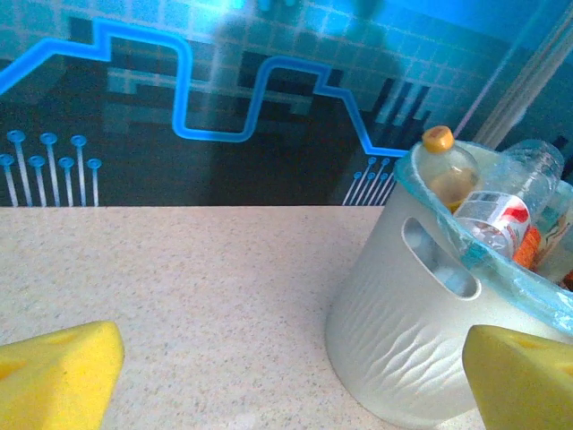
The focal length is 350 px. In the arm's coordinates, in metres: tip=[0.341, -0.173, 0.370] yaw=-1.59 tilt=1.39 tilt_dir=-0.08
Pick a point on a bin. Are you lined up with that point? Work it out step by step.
Bin: at (403, 313)
Going straight down, the gripper lands: below the picture
Gap right in the picture ≈ 0.174 m
Gap up in the picture ≈ 0.164 m
Picture right, in the arm's axes = (cos(yaw), sin(yaw)) = (cos(-1.59), sin(-1.59)) = (-0.019, -1.000)
Picture up, in the arm's axes = (-sin(yaw), cos(yaw)) = (1.000, -0.019)
Move = gap right * picture right + gap up * picture up = 0.174 * (-0.019, -1.000) + 0.164 * (1.000, -0.019) = (0.161, -0.177) m
New position = tip + move = (0.341, -0.173) + (0.161, -0.177) = (0.502, -0.350) m
Length of the move = sqrt(0.161^2 + (-0.177)^2) = 0.239 m
Lined up (within 0.02 m)? 0.239 >= 0.02, so no
